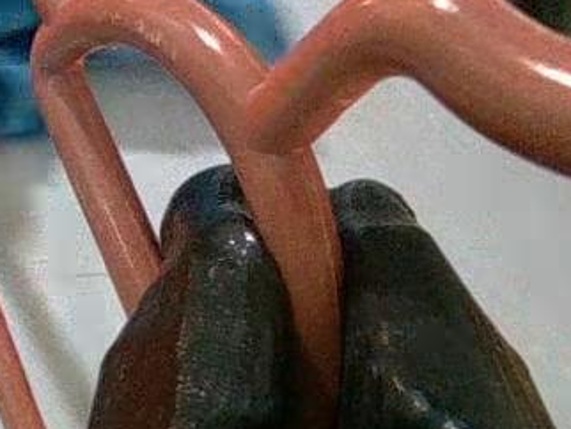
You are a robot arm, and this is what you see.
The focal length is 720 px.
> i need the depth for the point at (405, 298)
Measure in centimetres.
approximately 6.8 centimetres
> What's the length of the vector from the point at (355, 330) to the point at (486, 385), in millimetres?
approximately 12 millimetres
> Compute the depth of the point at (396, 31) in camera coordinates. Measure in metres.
approximately 0.058 metres
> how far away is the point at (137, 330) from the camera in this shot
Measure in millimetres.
approximately 65 millimetres
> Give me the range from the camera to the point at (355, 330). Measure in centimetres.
approximately 6.7 centimetres
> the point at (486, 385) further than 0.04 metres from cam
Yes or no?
yes
